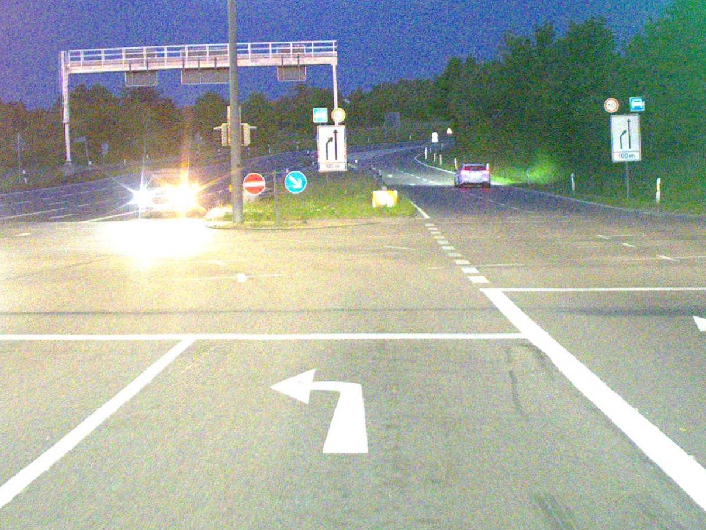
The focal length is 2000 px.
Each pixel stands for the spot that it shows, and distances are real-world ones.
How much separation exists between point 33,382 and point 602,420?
4.97 m

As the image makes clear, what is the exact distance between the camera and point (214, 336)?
19.8m

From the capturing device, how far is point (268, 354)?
17.9 metres

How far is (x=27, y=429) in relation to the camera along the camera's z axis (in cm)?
1263

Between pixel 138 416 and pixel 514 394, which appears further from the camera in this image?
pixel 514 394

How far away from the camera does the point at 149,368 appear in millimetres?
16624

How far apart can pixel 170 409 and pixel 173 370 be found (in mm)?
2769

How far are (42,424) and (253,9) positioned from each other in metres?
44.8

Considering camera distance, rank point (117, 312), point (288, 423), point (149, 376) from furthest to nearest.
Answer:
point (117, 312), point (149, 376), point (288, 423)

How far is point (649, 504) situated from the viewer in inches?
381

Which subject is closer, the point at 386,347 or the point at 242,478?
the point at 242,478

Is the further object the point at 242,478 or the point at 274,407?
the point at 274,407

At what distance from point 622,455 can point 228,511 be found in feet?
9.42

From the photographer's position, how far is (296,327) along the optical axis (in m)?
21.3

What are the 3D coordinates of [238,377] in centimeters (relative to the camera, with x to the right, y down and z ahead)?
(-91, 89, 1598)

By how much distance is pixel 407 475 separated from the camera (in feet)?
34.9

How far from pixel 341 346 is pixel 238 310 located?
462 cm

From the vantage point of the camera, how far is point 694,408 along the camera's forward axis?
542 inches

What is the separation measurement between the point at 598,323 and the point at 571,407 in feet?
25.3

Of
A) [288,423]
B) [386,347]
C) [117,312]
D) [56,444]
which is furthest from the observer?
[117,312]

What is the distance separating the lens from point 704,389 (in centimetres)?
1495

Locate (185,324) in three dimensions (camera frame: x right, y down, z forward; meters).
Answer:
(-1.80, 0.63, 21.52)

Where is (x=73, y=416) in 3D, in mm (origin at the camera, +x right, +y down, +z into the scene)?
(-1883, 1012, 13524)
